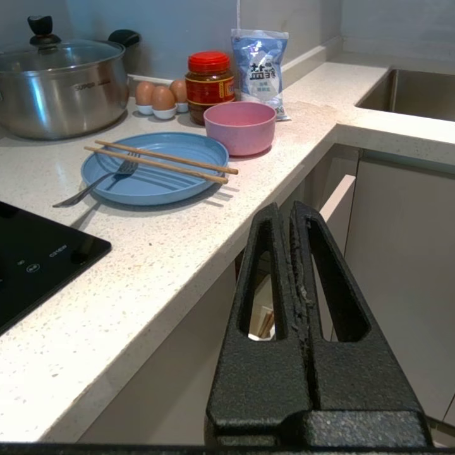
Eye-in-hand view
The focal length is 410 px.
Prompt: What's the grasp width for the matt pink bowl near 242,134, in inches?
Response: I'd say 4 inches.

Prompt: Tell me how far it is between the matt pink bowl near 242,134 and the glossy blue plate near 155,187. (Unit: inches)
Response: Looks like 6 inches.

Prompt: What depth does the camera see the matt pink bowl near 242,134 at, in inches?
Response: Somewhere near 24 inches.

